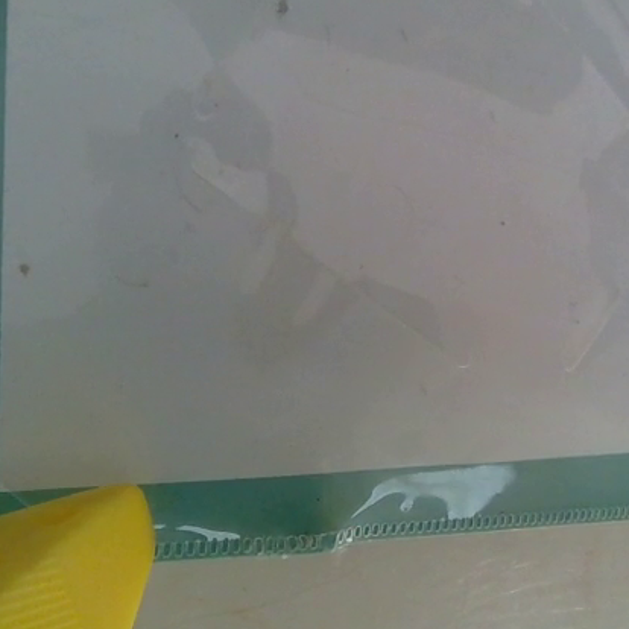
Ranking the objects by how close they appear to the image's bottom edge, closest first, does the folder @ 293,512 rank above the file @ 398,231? Yes
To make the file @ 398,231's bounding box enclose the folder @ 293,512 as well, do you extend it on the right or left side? Left
